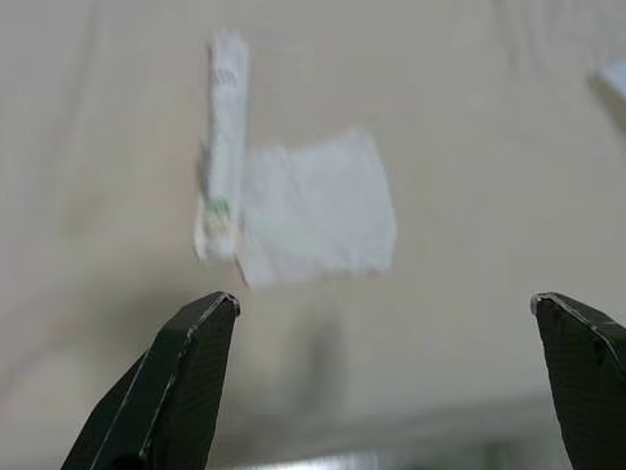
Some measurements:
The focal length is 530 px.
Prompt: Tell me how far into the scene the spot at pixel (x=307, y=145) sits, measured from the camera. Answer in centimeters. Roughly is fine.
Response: 32 centimeters

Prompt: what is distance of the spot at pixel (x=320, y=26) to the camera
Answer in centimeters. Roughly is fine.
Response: 36 centimeters

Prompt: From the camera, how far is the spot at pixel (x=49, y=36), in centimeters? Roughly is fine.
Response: 33 centimeters

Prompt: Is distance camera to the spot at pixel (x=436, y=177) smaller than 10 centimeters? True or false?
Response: false

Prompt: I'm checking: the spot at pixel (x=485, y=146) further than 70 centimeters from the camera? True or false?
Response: false

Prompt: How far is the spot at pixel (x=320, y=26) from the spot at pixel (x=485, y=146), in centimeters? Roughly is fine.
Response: 14 centimeters

